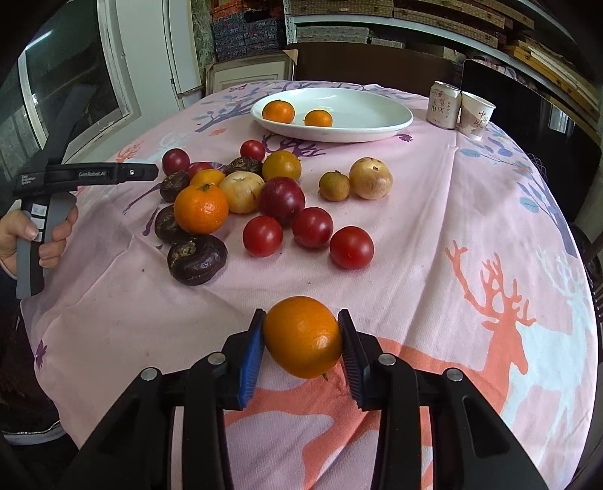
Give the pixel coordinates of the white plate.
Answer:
[377, 126]

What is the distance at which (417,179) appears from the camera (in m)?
0.225

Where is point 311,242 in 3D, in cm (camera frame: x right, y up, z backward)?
(0.6, 1.0, -16.4)

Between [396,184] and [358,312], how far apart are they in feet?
0.491

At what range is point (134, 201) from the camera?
240 millimetres

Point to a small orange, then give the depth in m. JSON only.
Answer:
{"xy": [302, 336], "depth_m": 0.094}

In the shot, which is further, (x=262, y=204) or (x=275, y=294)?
(x=262, y=204)

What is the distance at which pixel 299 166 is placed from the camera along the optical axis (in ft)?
0.698

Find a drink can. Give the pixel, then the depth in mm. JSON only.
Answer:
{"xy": [445, 104], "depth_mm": 296}

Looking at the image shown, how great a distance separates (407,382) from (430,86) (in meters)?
1.246

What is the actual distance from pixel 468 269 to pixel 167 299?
23.4cm

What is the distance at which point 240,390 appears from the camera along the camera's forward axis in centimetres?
6.5

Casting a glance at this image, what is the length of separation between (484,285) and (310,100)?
423 millimetres

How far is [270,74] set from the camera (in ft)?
3.249

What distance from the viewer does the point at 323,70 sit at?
36.48 inches

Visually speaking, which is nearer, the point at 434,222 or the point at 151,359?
the point at 151,359

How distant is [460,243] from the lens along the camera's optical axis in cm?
16.4

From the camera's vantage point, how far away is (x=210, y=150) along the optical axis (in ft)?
0.959

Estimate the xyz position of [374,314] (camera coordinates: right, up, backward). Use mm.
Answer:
(45, -36, -138)

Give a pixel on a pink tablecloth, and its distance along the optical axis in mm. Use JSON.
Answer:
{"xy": [470, 210], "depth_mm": 186}

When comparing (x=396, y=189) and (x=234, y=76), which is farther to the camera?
(x=234, y=76)

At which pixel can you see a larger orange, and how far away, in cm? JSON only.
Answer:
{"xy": [201, 208], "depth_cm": 15.6}
